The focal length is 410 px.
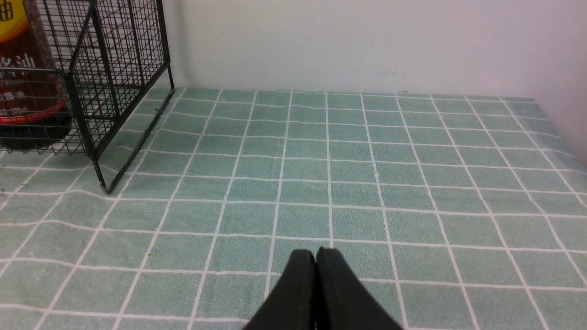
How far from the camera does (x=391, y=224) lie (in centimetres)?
36.9

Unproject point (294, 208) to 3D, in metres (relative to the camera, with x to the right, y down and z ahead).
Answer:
(0.001, 0.036, 0.379)

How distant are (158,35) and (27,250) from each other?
1.012ft

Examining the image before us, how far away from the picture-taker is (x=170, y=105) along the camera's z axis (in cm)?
53.6

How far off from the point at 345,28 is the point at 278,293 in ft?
1.66

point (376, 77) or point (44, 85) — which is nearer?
point (44, 85)

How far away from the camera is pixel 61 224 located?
0.35 meters

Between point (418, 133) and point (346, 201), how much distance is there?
6.51 inches

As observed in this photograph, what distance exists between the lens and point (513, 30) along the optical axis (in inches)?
21.03

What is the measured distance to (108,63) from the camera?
37.9 centimetres

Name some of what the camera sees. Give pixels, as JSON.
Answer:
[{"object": "round bottle", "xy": [27, 78]}]

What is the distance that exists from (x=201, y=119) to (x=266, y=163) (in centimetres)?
12.5

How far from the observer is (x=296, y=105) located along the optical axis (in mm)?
554

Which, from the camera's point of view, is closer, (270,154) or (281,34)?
(270,154)

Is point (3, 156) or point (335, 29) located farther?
point (335, 29)

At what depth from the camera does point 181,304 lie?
29.4 centimetres

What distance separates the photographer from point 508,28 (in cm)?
53.3

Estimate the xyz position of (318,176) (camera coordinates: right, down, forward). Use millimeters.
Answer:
(25, 7, 423)
